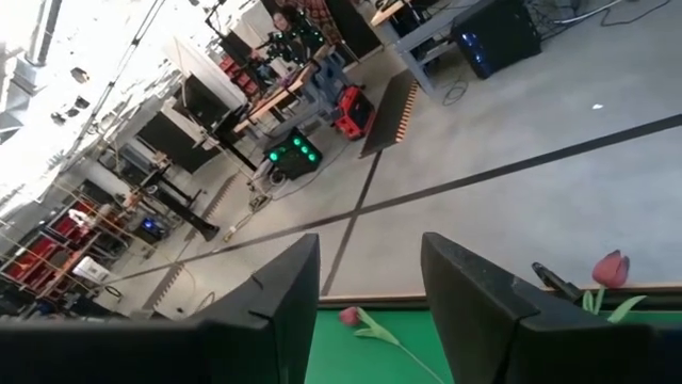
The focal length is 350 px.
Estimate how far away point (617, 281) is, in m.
0.42
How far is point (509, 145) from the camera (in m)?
1.99
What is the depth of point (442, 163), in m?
2.31
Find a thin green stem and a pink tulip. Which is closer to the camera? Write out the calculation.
Thin green stem: at (403, 348), depth ≈ 59.0 cm
Pink tulip: at (610, 272), depth ≈ 42.8 cm
Comparison: 42.8 < 59.0
Answer: pink tulip
